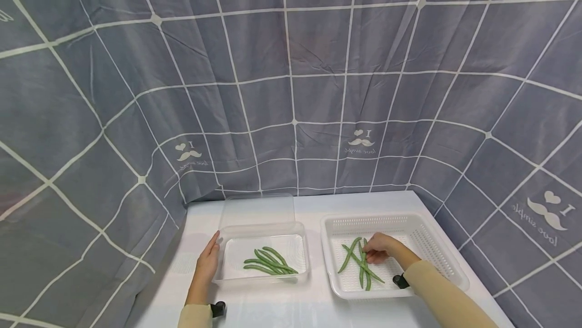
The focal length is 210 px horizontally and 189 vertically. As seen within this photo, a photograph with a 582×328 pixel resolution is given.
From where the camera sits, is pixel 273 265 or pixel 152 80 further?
pixel 273 265

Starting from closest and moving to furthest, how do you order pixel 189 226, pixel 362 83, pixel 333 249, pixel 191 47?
pixel 191 47 → pixel 362 83 → pixel 333 249 → pixel 189 226

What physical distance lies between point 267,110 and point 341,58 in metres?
0.265

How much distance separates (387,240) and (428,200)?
0.415 m

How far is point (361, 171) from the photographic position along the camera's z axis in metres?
0.849

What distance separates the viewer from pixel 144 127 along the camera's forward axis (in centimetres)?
56.9

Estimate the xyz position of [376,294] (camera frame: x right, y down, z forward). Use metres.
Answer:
(0.205, 0.360, 0.533)

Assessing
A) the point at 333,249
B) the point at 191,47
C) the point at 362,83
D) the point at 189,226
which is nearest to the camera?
the point at 191,47

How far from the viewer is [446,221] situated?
2.611ft

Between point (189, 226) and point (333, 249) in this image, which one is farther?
point (189, 226)

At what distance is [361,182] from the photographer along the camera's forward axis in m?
0.886

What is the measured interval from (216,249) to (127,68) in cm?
57.7

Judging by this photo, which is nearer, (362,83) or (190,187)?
(362,83)

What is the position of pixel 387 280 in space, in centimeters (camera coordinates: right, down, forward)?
(27.1, 37.5, 62.0)

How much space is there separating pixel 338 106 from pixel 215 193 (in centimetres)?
61.8

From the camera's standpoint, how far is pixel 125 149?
1.624 feet

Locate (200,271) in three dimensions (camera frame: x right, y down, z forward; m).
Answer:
(-0.246, 0.314, 0.564)

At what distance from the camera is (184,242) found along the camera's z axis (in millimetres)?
756

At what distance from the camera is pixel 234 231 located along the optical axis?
2.580 ft

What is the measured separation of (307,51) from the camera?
1.864 feet

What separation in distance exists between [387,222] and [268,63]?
0.669 meters

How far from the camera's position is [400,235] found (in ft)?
2.458

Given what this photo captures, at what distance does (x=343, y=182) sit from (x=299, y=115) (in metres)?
0.369
